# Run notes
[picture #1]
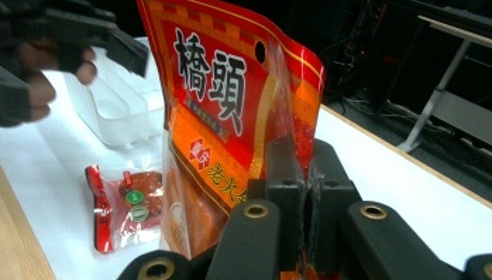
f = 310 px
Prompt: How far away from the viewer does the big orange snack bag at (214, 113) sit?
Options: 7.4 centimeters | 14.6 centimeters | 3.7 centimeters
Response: 14.6 centimeters

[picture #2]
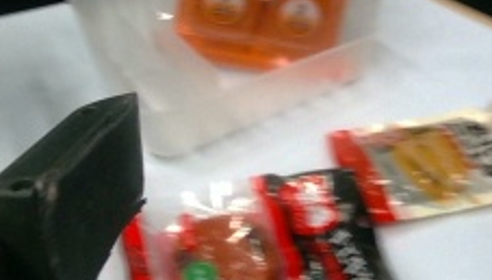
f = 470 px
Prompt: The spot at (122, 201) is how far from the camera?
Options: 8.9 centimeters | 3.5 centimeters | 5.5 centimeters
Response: 8.9 centimeters

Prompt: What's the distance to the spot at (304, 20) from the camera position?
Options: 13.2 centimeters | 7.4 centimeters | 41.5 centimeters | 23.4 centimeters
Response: 41.5 centimeters

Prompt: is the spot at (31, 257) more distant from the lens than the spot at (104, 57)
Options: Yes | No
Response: No

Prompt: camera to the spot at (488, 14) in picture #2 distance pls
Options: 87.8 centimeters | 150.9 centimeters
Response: 150.9 centimeters

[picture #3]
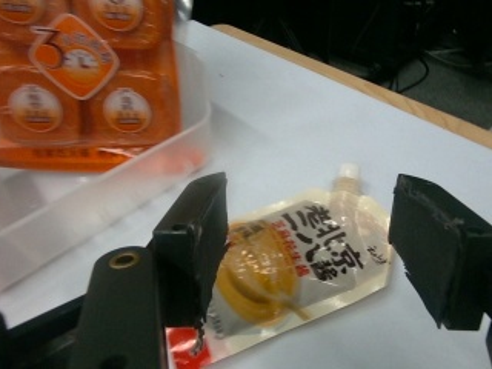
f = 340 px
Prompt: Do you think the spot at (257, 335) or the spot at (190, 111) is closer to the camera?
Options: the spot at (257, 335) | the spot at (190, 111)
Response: the spot at (257, 335)

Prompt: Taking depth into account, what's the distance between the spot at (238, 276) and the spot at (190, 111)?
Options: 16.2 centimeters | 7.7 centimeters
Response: 16.2 centimeters

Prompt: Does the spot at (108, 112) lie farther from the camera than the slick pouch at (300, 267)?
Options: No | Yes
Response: Yes

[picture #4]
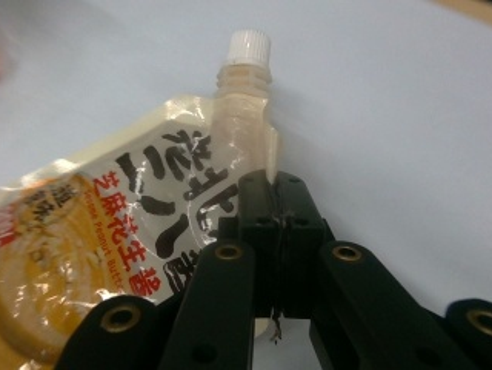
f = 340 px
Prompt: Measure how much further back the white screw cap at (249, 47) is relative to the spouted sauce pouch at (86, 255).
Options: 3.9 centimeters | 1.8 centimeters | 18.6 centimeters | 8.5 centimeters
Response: 3.9 centimeters

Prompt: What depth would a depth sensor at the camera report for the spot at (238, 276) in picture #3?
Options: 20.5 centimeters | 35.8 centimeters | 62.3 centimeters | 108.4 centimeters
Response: 20.5 centimeters

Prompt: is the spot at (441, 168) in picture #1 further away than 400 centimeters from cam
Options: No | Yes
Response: No

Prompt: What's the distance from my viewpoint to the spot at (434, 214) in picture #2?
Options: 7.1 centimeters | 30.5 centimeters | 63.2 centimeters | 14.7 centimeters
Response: 30.5 centimeters

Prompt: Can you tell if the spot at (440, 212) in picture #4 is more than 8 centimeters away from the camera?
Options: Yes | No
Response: Yes

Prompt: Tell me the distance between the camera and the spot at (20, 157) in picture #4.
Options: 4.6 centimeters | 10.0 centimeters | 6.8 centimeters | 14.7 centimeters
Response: 14.7 centimeters

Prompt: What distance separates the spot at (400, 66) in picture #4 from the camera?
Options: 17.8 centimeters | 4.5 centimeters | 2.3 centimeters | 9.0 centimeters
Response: 17.8 centimeters

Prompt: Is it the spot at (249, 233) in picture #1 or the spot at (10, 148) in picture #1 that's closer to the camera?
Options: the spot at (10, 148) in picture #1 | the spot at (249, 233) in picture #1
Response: the spot at (249, 233) in picture #1

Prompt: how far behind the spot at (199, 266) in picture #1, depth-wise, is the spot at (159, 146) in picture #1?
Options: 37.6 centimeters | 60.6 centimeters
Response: 37.6 centimeters

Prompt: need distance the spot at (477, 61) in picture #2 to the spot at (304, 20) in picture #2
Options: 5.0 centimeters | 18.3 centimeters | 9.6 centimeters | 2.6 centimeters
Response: 18.3 centimeters

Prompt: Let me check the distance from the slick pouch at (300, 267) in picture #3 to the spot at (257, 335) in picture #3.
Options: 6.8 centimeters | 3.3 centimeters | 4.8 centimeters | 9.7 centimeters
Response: 4.8 centimeters

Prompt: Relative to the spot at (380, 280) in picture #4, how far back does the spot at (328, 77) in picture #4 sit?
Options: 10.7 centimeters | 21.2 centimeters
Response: 10.7 centimeters

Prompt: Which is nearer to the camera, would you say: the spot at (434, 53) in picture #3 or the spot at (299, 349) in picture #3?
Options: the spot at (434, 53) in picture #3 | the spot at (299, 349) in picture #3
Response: the spot at (299, 349) in picture #3

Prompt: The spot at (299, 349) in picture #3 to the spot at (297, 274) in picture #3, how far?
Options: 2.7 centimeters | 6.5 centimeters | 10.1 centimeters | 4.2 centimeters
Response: 4.2 centimeters

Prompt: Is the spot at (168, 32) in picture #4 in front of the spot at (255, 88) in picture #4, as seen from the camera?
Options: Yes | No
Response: No

